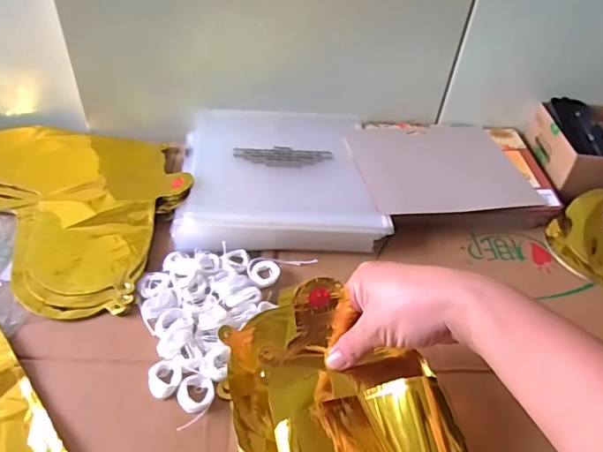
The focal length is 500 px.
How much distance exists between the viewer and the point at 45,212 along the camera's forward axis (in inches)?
20.66

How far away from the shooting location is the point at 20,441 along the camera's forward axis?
1.138ft

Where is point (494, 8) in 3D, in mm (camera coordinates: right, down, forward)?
(257, -289, 670)

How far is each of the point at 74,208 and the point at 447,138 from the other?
18.15 inches

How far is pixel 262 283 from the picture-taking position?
478mm

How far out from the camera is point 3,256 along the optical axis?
1.583 feet

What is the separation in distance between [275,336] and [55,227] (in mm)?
268

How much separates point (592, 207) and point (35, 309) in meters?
0.591

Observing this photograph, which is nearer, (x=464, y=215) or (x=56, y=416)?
(x=56, y=416)

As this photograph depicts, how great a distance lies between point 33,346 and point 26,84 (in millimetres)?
405

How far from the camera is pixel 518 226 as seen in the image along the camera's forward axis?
1.874ft

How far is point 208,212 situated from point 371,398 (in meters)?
0.244

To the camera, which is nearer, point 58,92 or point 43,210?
point 43,210

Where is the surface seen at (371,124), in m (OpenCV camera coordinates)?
(0.093, -0.136, 0.670)

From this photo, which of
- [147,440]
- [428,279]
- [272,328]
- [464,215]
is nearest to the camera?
[428,279]

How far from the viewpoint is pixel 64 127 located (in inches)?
26.69

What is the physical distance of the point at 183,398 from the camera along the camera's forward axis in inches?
15.22

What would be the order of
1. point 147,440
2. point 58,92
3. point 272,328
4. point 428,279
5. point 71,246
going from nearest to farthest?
1. point 428,279
2. point 147,440
3. point 272,328
4. point 71,246
5. point 58,92

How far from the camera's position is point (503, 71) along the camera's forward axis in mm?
722

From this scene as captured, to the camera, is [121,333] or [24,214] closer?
[121,333]

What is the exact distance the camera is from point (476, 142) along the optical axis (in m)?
0.654

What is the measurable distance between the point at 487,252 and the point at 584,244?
0.106 m

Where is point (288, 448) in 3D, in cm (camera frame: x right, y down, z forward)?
(-0.9, 14.8, 33.2)
